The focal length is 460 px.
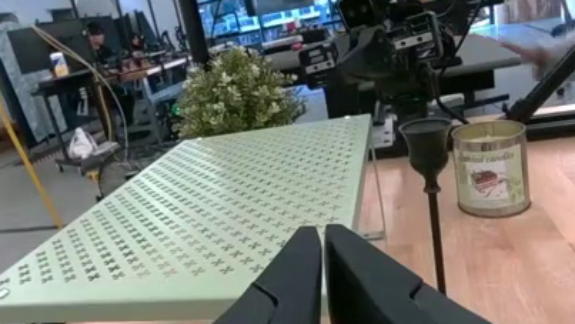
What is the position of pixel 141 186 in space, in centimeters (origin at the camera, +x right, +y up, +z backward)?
(-12.8, -2.1, -40.2)

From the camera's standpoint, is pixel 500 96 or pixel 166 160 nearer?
pixel 166 160

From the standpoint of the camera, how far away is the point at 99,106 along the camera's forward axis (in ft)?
14.44

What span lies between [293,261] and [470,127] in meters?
0.50

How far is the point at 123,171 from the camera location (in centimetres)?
269.7

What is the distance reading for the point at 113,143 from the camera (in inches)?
166.84

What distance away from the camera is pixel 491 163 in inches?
19.42

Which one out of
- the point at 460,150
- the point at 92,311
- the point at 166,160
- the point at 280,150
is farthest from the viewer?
the point at 460,150

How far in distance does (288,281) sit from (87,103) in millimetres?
4894

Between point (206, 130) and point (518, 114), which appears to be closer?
point (206, 130)

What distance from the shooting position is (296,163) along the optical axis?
0.38 m

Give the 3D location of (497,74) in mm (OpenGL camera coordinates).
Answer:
(474, 197, -1056)

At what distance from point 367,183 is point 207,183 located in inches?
13.56

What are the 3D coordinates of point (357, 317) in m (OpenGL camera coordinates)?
(0.012, -0.027, -0.080)

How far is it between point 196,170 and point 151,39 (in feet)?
16.43

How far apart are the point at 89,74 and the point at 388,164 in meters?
4.13

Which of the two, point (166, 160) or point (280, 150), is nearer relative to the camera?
point (280, 150)

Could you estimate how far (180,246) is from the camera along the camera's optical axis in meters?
0.27

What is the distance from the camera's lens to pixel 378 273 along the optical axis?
7.9cm

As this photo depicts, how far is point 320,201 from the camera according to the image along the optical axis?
0.967ft

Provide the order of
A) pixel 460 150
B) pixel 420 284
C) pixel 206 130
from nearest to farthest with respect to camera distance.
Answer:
pixel 420 284 < pixel 460 150 < pixel 206 130

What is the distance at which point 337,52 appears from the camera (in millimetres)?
583

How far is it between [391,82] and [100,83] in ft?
12.99
